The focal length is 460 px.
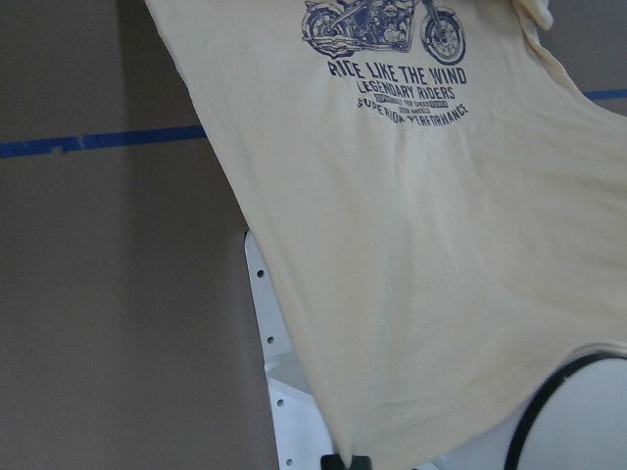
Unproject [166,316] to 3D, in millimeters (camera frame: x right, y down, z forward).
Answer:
(-112, 60, 345)

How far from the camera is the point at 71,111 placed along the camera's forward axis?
0.324m

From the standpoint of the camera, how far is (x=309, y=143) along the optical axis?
30.4 cm

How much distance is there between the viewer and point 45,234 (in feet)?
1.023

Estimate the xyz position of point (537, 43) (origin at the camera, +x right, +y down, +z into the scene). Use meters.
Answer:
(0.222, -0.193, 0.451)

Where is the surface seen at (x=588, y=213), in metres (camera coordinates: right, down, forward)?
(0.238, -0.021, 0.395)

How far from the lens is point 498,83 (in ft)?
1.387

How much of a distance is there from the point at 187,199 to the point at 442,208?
0.191 meters

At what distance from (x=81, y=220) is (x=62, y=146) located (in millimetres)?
55

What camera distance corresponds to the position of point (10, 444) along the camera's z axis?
0.313m

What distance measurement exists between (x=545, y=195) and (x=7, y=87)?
0.422 m

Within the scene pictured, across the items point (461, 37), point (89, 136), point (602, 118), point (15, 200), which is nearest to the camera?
point (15, 200)

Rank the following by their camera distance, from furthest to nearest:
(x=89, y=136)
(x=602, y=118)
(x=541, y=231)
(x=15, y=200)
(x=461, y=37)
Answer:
(x=602, y=118) → (x=461, y=37) → (x=541, y=231) → (x=89, y=136) → (x=15, y=200)

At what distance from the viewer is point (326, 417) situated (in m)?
0.204

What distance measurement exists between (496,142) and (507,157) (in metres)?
0.016

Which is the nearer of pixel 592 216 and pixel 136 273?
pixel 136 273

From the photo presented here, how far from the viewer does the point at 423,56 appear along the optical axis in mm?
386

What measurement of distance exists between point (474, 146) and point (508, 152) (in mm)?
37

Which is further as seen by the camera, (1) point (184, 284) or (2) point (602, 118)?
(2) point (602, 118)

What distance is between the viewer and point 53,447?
1.058ft

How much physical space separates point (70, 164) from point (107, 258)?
7.0 cm

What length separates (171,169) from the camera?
33.7 centimetres
